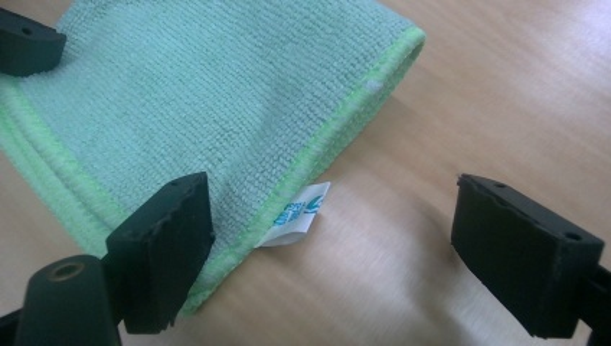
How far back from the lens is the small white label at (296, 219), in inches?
3.6
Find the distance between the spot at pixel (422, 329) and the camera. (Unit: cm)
9.4
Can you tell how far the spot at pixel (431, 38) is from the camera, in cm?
14.5
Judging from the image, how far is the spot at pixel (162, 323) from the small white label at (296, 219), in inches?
1.6
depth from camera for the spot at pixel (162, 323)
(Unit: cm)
6.5
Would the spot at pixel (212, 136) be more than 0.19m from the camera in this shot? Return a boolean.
false
